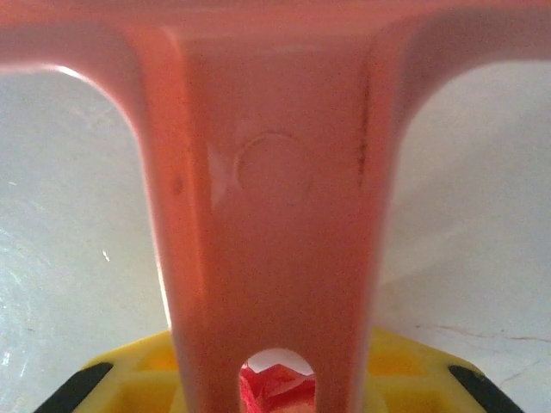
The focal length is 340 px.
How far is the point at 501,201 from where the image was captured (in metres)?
0.07

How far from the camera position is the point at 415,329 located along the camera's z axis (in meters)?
0.10

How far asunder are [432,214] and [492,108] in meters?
0.03

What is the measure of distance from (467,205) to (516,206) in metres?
0.01

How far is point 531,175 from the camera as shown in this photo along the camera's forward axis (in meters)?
0.07

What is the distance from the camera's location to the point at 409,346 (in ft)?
0.23

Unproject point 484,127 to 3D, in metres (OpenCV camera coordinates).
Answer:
(0.041, -0.015, 0.065)

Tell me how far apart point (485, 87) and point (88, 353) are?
141mm

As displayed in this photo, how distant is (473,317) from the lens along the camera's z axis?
0.09 meters

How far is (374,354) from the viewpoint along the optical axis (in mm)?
72

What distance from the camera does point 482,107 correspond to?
2.50 inches

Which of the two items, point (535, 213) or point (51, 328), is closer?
point (535, 213)

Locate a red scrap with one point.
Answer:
(275, 390)

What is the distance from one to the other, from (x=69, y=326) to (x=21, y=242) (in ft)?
0.12

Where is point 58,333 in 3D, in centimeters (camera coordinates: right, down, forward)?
(-7.3, 4.3, 11.4)

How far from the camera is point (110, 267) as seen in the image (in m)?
0.09

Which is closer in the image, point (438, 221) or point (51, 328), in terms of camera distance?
point (438, 221)

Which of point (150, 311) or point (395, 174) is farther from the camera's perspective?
point (150, 311)
